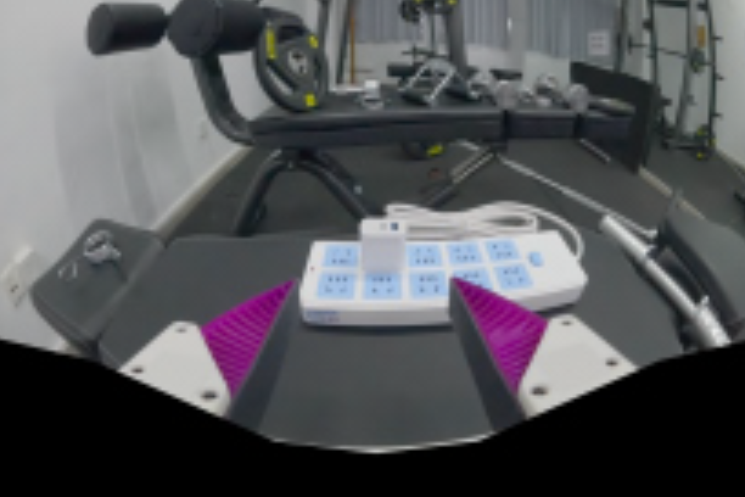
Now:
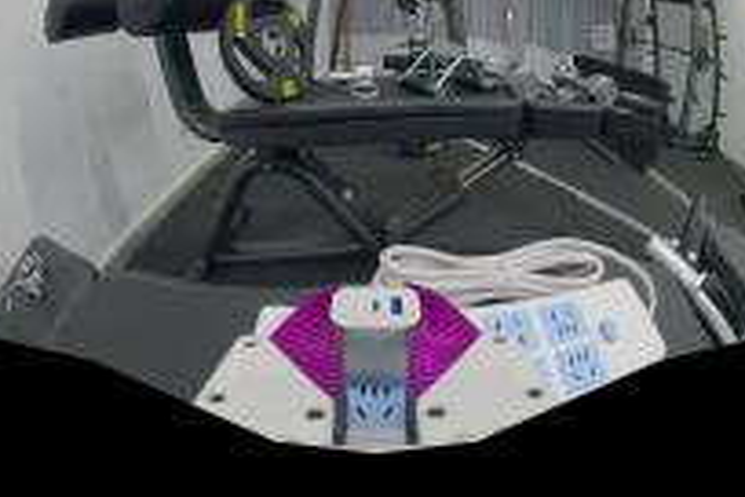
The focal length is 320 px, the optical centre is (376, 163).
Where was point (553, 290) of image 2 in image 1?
[497, 233]
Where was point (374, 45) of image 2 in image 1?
[378, 53]
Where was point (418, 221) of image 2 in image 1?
hidden
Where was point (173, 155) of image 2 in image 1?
[195, 157]
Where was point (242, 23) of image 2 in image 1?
[272, 47]
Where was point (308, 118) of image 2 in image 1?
[328, 125]
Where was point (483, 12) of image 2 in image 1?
[484, 20]
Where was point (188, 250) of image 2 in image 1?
hidden
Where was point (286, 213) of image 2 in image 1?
[301, 210]
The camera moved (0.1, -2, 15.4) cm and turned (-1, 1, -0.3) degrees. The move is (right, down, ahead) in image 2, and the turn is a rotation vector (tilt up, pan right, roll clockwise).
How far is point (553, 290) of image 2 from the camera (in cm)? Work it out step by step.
In image 1: (497, 233)
Lens distortion: too large to triangulate
Estimated depth ≈ 20.4 cm
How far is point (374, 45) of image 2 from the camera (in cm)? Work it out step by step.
In image 1: (378, 53)
Lens distortion: small
With the camera's turn undone = (378, 53) rotated by (1, -1, 0.3) degrees = (373, 47)
Shift in y = 47 − 45 = 2 px, too small to triangulate
Estimated depth ≈ 411.3 cm
